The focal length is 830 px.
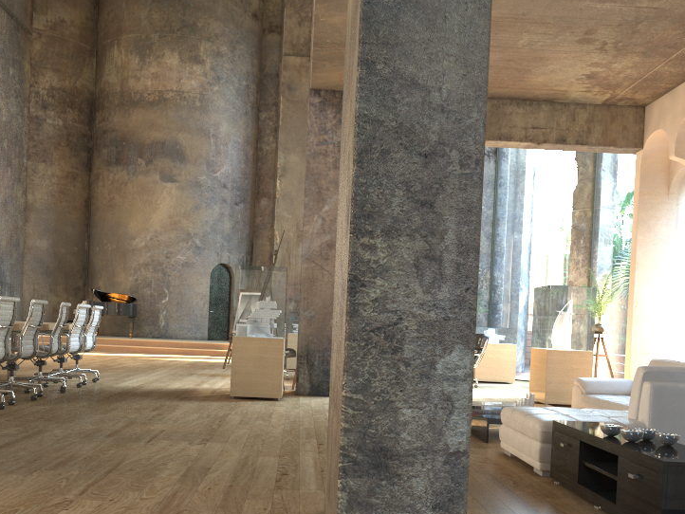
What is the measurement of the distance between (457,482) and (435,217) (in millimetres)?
906

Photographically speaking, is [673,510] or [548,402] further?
[548,402]

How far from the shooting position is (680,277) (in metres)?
28.5

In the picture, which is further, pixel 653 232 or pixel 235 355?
pixel 653 232

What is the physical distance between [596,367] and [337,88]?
5.02 meters

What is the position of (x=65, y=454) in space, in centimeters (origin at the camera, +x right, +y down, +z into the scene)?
(-173, 124, 509)

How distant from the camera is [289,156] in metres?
17.7

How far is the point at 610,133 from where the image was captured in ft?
35.7

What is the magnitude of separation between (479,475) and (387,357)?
256 centimetres

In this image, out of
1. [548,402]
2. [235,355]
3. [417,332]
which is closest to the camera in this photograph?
[417,332]

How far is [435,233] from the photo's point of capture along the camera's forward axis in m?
2.86

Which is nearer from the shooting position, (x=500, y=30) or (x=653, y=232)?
(x=500, y=30)

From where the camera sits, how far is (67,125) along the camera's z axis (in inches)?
980

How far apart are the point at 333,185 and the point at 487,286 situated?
7361mm

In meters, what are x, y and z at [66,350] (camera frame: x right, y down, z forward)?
(-3.32, 1.12, 9.90)

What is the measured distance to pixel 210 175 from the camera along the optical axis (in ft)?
80.0

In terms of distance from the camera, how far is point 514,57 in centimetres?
923

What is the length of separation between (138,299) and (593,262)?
13.7 meters

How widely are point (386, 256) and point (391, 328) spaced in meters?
0.25

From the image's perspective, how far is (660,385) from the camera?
523cm

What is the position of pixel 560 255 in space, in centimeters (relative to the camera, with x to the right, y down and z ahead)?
(839, -2, 3256)

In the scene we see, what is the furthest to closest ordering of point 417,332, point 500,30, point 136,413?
point 500,30 > point 136,413 > point 417,332

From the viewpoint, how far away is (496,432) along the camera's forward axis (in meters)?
7.38
